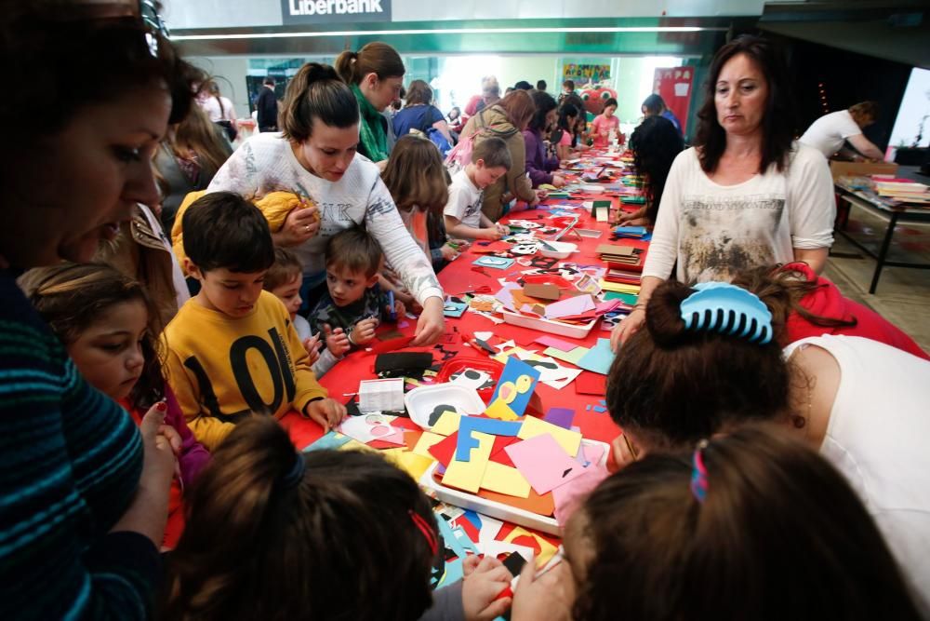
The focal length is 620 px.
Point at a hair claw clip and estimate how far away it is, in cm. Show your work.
Position in the image: (727, 312)
Edges: (684, 300), (771, 324)
Apparent size = sqrt((771 - 684)^2 + (324 - 300)^2) = 90 px
Real size: about 11.9 cm
Depth = focal length * real size / apparent size = 620 * 11.9 / 90 = 82.0 cm
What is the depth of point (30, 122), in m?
0.49
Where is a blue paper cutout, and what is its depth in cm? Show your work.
Position in the image: (483, 427)
Edges: (456, 443), (522, 423)
Apparent size = sqrt((522 - 456)^2 + (443 - 423)^2) = 69 px
Real size: about 12.5 cm
Depth = focal length * real size / apparent size = 620 * 12.5 / 69 = 112.3 cm
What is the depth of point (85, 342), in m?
0.88
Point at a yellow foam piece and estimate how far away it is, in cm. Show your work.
Position in the image: (552, 430)
Edges: (523, 424), (580, 444)
Apparent size = sqrt((580 - 523)^2 + (444 - 424)^2) = 60 px
Real size: about 11.1 cm
Depth = focal length * real size / apparent size = 620 * 11.1 / 60 = 114.7 cm
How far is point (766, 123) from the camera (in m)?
1.42
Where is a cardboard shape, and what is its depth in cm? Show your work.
Position in the image: (516, 384)
Edges: (511, 409), (522, 360)
Apparent size = sqrt((522 - 511)^2 + (409 - 360)^2) = 50 px
Real size: about 9.7 cm
Depth = focal length * real size / apparent size = 620 * 9.7 / 50 = 120.3 cm
